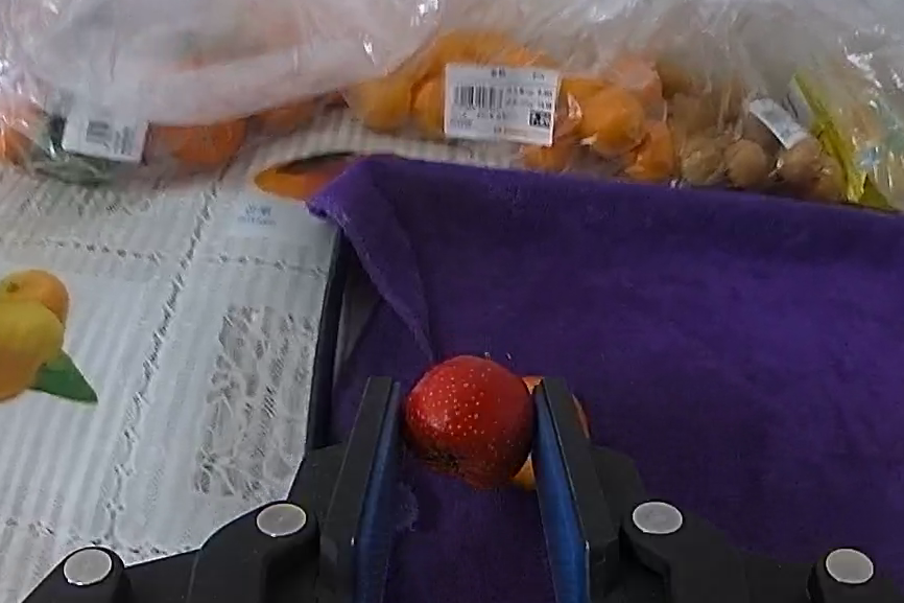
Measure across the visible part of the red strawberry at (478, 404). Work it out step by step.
Actual size: about 2.2 cm
Edges: (444, 474), (499, 364)
Apparent size = sqrt((499 - 444)^2 + (474 - 364)^2) = 123 px
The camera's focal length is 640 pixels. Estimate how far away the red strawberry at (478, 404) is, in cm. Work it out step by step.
Depth = focal length * actual size / apparent size = 640 * 2.2 / 123 = 11.4 cm
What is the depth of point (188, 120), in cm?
21.4
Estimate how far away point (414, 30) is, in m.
0.193
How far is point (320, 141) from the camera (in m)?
0.317
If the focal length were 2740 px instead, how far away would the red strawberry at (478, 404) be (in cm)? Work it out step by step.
Depth = focal length * actual size / apparent size = 2740 * 2.2 / 123 = 49.0 cm
